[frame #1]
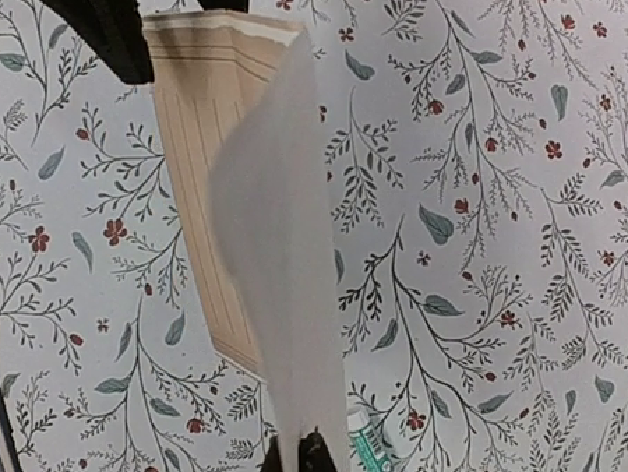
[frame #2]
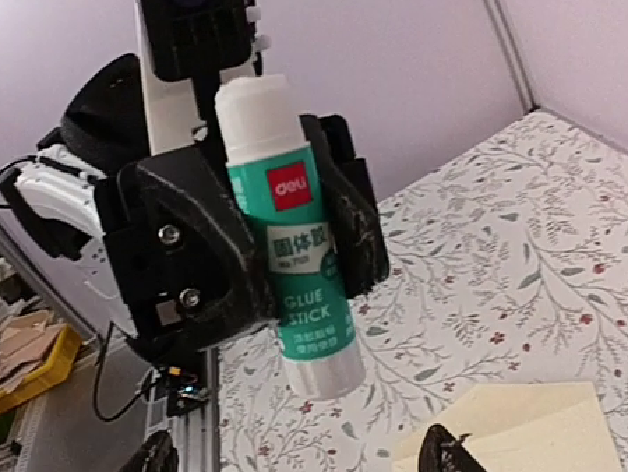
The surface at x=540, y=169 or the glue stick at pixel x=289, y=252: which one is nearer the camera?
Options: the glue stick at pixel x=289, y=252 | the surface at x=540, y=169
the glue stick at pixel x=289, y=252
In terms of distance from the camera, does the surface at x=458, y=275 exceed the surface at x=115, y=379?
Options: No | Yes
No
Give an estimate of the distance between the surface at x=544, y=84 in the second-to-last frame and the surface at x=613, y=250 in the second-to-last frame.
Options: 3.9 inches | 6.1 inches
6.1 inches
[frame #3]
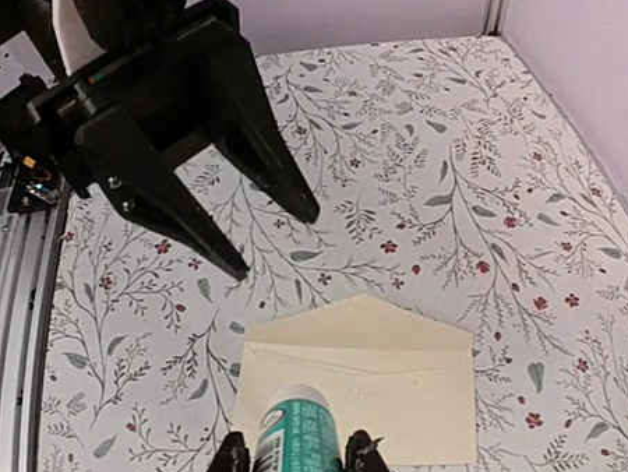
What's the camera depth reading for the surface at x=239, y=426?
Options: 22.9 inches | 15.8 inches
15.8 inches
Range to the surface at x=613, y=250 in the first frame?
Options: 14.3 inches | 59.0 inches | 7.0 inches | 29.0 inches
14.3 inches
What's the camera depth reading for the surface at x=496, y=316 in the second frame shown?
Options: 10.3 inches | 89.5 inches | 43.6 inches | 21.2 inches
21.2 inches
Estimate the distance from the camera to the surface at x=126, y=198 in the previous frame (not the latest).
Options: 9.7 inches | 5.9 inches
5.9 inches
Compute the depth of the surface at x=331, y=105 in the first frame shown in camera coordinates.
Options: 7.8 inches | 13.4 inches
13.4 inches
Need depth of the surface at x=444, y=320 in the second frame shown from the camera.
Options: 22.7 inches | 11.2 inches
22.7 inches
